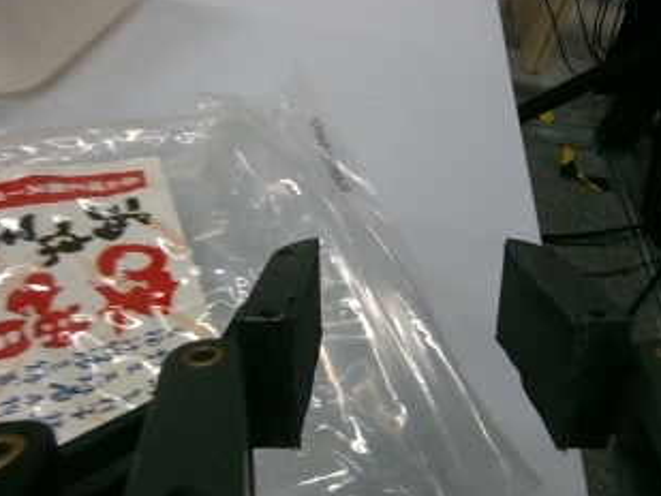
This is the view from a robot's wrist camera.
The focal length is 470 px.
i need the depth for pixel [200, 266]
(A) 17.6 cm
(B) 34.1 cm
(A)

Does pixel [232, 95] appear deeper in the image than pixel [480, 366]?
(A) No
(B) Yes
(B)

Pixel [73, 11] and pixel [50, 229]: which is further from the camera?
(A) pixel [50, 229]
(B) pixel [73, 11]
(B)

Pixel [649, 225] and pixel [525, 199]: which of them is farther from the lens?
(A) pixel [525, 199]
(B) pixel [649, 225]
(B)

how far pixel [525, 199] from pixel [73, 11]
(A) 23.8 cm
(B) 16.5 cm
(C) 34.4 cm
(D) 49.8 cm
(A)

